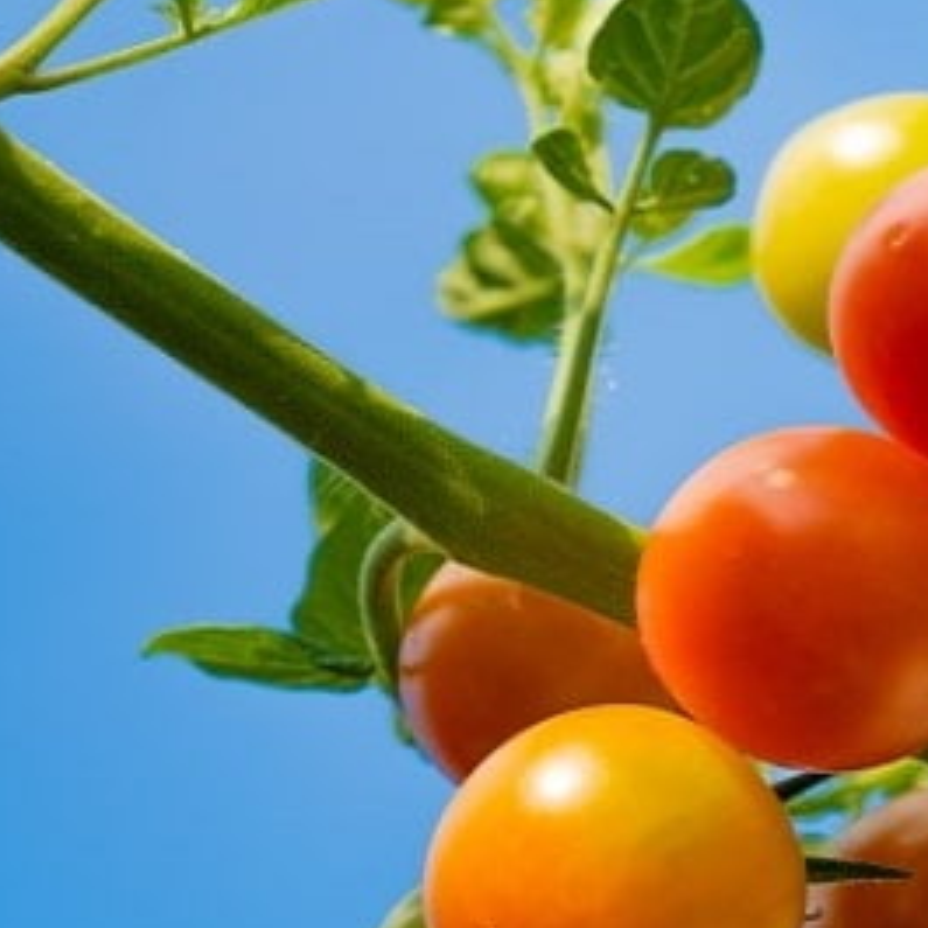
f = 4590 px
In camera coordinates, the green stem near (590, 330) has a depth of 17.7in.
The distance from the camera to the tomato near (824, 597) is 14.8in.
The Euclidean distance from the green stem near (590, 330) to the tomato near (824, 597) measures 3.2in.
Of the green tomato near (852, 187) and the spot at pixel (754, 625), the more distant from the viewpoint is the green tomato near (852, 187).
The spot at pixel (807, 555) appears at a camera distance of 14.8in.
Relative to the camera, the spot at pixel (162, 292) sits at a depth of 14.5in.
